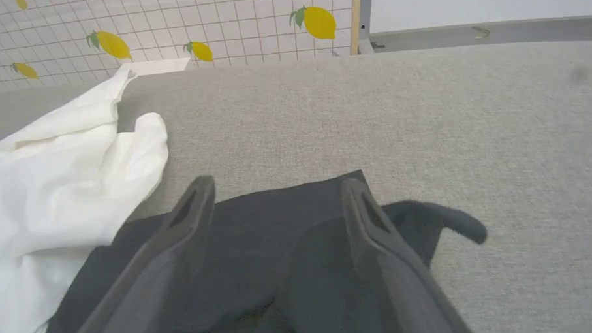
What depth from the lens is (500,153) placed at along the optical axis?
0.25 m

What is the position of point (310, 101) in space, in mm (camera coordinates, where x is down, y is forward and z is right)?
(-64, 317, 14)

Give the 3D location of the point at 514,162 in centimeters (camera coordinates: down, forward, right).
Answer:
(-0.3, 24.8, 16.0)

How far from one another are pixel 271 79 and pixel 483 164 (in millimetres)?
222

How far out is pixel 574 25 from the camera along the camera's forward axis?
1.04 metres

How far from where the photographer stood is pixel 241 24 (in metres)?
0.83

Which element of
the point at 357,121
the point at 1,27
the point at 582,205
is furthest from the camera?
the point at 1,27

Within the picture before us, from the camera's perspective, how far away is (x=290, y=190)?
22.9 centimetres

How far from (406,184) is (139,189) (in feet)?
0.62

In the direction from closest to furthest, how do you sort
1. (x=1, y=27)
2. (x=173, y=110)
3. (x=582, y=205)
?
(x=582, y=205) → (x=173, y=110) → (x=1, y=27)

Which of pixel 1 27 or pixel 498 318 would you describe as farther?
pixel 1 27

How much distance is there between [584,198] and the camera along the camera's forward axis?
22.4 centimetres

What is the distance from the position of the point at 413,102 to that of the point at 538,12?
3.384ft

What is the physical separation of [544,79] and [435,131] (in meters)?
0.15

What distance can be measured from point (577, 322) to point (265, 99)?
27.8 cm

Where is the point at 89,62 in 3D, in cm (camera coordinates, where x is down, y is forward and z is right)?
(-31.8, 90.6, -62.8)

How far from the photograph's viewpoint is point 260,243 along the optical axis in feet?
0.65

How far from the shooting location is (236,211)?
21.6 centimetres

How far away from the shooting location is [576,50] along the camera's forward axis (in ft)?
1.23

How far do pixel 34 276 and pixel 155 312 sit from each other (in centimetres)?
16.4

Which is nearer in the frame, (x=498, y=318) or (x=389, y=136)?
(x=498, y=318)

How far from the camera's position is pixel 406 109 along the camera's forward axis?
0.30 m

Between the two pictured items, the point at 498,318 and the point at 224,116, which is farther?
the point at 224,116
